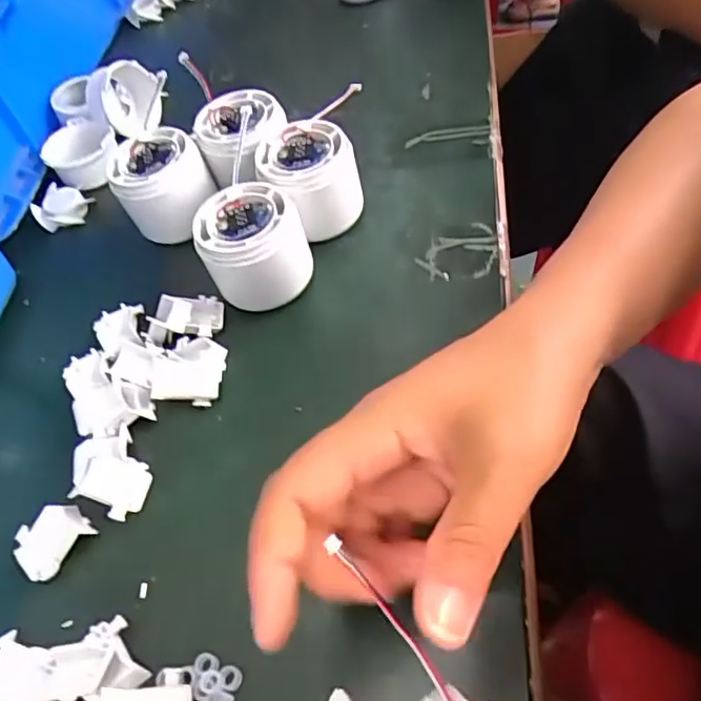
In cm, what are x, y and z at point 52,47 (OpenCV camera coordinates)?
(-26.2, -26.6, 56.7)

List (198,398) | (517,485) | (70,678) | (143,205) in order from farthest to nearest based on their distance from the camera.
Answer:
(143,205), (198,398), (70,678), (517,485)

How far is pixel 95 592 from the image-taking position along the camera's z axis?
11.39 inches

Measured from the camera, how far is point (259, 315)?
37.3 cm

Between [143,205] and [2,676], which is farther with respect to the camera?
[143,205]

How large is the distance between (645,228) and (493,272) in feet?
0.28

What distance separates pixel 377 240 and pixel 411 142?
0.09 meters

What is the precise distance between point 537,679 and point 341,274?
0.764 ft

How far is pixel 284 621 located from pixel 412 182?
299 millimetres

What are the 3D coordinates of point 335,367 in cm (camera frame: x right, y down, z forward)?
(-0.8, 1.0, 36.2)

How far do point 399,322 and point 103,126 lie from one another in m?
0.28

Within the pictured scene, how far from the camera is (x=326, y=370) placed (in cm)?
36.1

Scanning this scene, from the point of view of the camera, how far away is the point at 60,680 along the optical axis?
0.26 m

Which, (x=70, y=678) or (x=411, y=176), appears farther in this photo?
(x=411, y=176)

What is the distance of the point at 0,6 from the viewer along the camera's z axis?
44.6 centimetres

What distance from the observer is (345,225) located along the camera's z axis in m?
0.39

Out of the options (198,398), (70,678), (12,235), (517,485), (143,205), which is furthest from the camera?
(12,235)

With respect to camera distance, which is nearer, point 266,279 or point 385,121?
point 266,279

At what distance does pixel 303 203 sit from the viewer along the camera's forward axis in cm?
36.0

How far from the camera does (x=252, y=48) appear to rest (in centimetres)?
60.9

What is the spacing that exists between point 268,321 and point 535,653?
22.3 cm

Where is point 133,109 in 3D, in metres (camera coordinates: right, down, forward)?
(-0.169, -0.189, 0.503)

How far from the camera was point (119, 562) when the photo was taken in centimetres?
29.6
